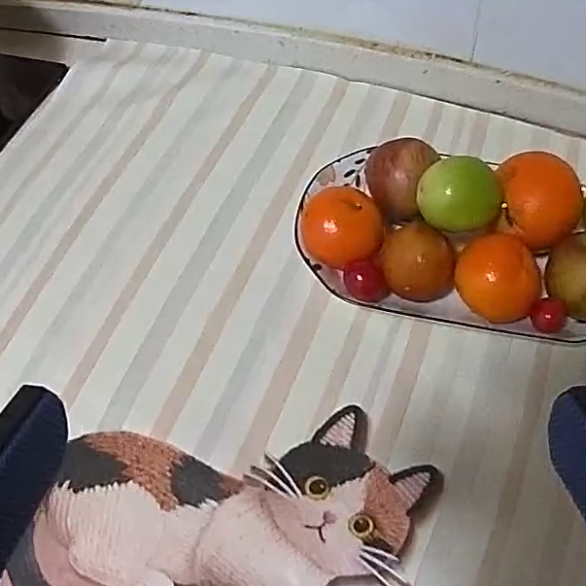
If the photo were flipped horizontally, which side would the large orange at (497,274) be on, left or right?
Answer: left
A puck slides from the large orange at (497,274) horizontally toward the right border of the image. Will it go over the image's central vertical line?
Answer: no
